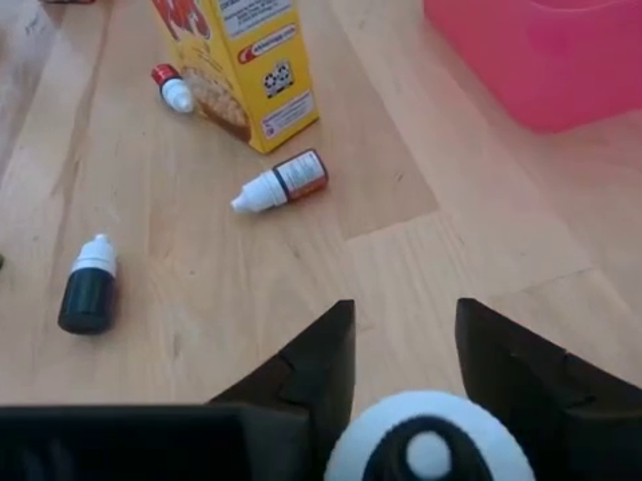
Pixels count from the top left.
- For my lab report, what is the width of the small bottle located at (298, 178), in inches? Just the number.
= 0.7
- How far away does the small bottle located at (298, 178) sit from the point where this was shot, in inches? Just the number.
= 8.2
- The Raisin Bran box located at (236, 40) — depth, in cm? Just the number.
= 19.4
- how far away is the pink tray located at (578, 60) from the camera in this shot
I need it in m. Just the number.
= 0.191
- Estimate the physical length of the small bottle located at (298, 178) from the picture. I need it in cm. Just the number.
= 4.9
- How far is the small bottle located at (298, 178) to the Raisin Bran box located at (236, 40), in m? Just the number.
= 0.067
